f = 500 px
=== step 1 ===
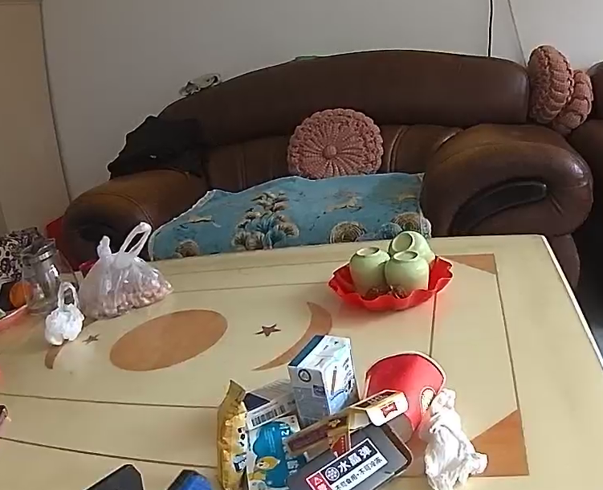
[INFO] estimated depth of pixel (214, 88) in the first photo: 223.8 cm
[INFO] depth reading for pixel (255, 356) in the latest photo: 67.3 cm
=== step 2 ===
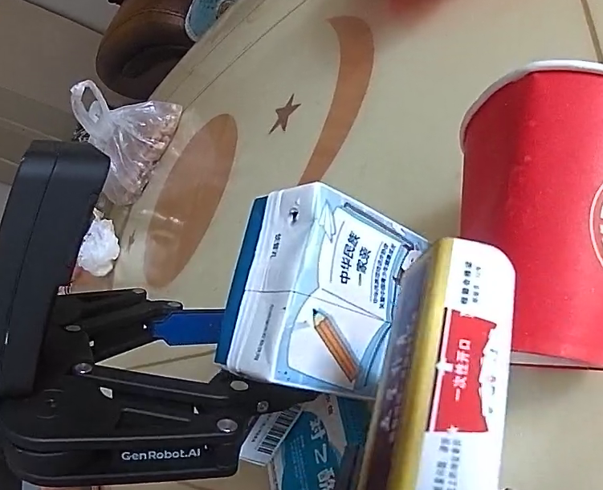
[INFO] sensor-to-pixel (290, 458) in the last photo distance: 21.8 cm
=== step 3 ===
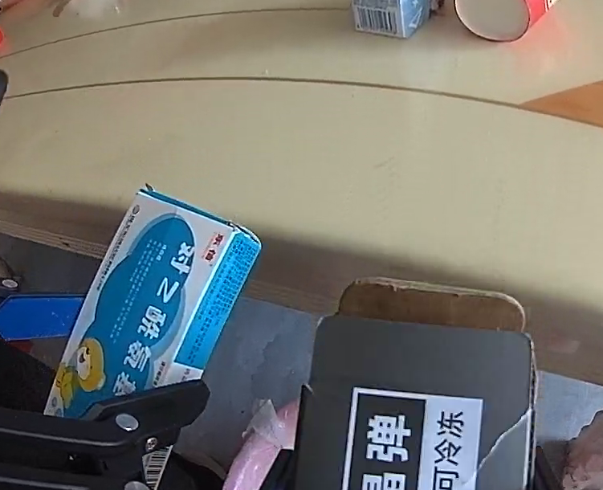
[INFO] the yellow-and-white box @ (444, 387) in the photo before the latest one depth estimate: 8.7 cm
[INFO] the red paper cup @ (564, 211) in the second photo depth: 11.5 cm
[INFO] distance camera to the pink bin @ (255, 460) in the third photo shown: 37.4 cm
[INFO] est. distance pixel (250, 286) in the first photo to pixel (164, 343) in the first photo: 21.5 cm
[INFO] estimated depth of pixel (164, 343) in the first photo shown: 76.8 cm
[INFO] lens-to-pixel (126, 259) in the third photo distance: 18.7 cm
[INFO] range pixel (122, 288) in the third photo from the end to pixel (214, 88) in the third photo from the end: 153.8 cm
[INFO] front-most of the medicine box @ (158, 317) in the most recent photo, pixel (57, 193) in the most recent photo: the medicine box @ (158, 317) in the most recent photo
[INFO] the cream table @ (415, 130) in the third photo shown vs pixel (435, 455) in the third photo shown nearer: pixel (435, 455) in the third photo shown
